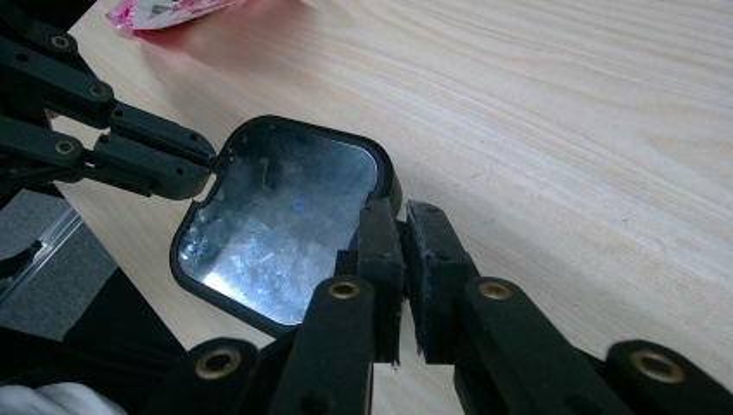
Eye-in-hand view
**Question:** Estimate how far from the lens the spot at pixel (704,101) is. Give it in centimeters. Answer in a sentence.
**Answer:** Seen from the camera, the spot at pixel (704,101) lies at a depth of 18.9 cm.

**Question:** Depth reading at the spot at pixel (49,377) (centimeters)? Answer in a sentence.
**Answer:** The distance between the lens and the spot at pixel (49,377) is 30.5 cm.

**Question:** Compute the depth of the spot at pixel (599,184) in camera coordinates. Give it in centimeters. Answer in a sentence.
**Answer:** The range from the camera to the spot at pixel (599,184) is 19.0 cm.

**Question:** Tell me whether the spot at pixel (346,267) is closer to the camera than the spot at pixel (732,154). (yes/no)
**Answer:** Yes

